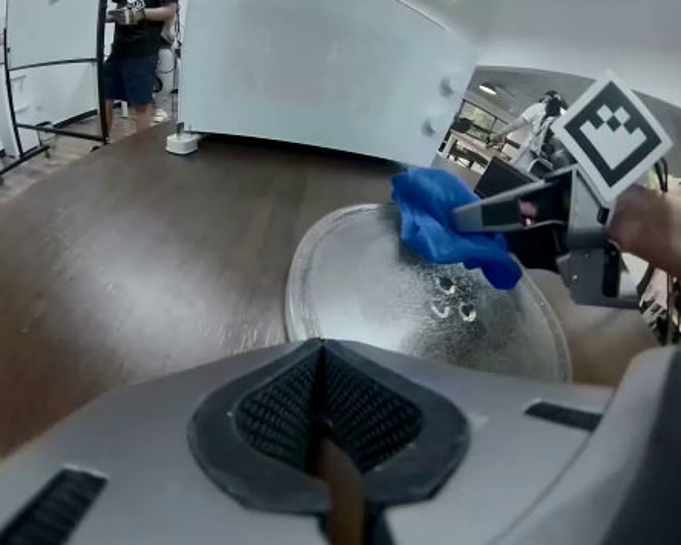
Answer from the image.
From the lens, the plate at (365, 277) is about 174 mm away.
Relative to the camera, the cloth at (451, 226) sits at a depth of 222 mm.
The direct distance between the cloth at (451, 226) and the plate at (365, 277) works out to 116 mm.
